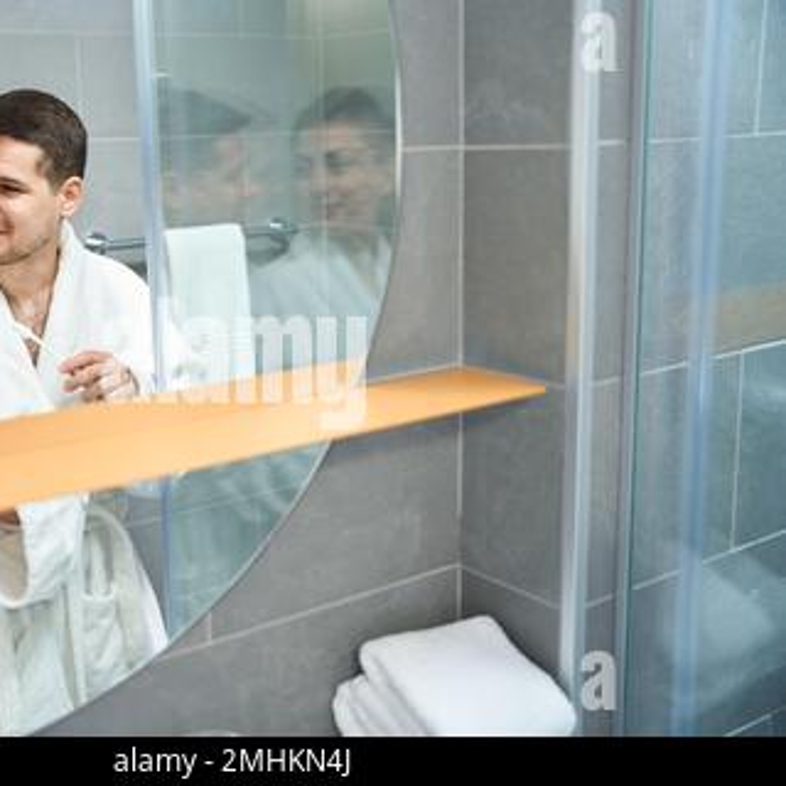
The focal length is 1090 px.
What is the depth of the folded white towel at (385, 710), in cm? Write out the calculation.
Edge pixels: (337, 729), (424, 729)
Physical span ≈ 10.4 cm
Span in the image = 424 − 337 = 87 px
Depth = focal length × physical span ÷ span in the image = 1090 × 10.4 ÷ 87 = 130.3 cm
